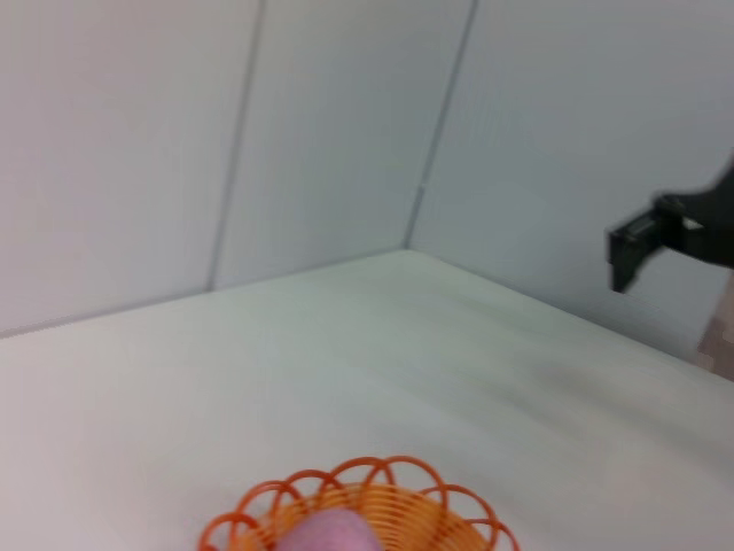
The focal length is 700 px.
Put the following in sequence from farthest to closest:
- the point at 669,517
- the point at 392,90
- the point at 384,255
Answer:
the point at 384,255
the point at 392,90
the point at 669,517

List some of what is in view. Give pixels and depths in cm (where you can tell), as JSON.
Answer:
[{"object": "basket", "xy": [379, 505], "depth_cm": 36.7}, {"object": "peach", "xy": [334, 535]}]

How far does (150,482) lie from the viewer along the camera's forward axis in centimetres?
37.2

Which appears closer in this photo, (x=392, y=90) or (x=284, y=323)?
(x=284, y=323)

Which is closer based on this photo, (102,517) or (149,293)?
(102,517)

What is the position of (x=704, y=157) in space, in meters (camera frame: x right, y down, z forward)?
(0.387, -0.136, 0.791)

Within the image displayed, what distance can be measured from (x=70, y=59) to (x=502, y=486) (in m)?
0.38

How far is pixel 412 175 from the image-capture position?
2.872ft

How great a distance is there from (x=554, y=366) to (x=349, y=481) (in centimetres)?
32.9

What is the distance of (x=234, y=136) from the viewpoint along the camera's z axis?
57.3cm

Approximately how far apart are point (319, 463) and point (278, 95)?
0.32 m

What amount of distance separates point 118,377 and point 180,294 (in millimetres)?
146

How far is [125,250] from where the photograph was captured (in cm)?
52.4

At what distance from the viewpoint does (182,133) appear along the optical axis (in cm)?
52.6

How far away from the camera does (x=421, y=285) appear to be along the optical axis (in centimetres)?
81.6

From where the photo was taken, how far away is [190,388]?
46.9 centimetres

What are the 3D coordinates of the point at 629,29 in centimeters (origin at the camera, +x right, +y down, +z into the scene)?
(30.6, -28.3, 80.0)

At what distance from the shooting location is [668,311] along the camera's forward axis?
2.731 ft
